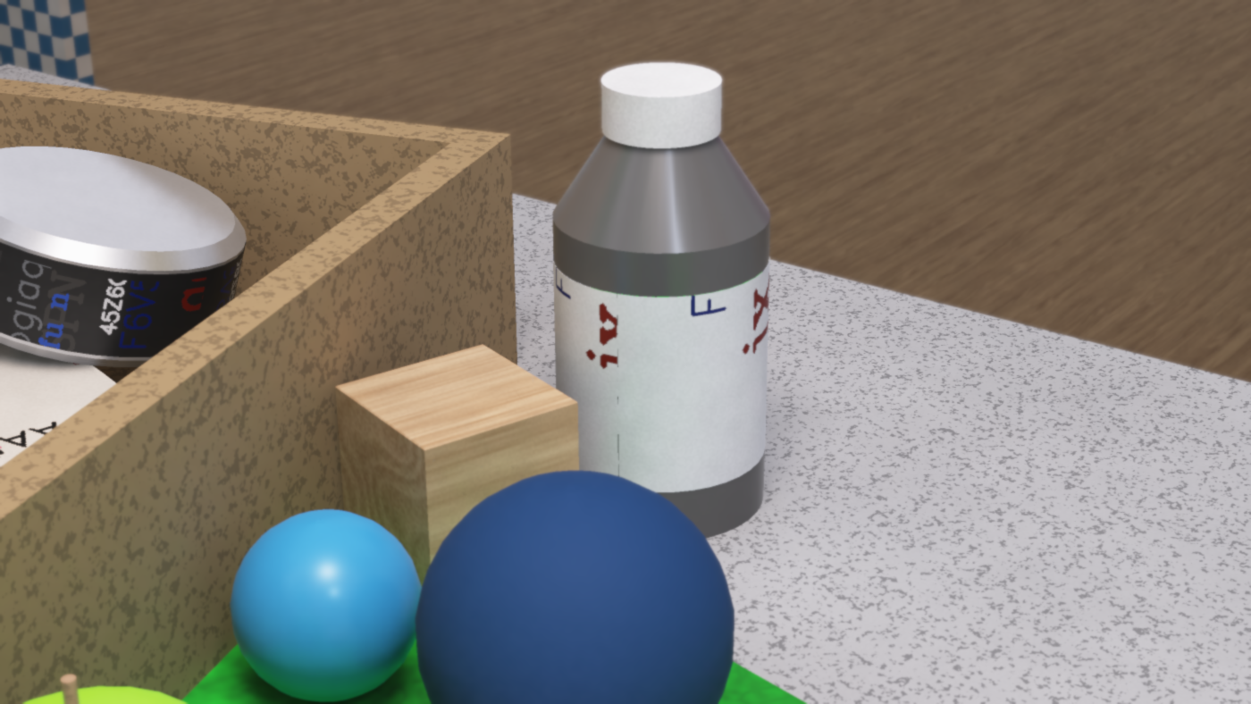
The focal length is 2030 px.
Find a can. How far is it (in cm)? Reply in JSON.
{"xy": [108, 255], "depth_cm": 54.1}
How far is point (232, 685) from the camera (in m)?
0.465
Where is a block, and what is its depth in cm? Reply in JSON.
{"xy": [447, 442], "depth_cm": 48.1}
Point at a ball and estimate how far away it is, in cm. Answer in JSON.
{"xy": [325, 606], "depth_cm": 43.5}
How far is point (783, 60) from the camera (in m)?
4.326
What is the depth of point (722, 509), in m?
0.529
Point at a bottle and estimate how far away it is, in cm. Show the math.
Location: (666, 298)
Edges: (554, 300), (768, 300)
Size in the image = 768 − 554 = 214 px
Actual size ≈ 5.4 cm
Depth = focal length × actual size / size in the image = 2030 × 5.4 / 214 = 51.2 cm
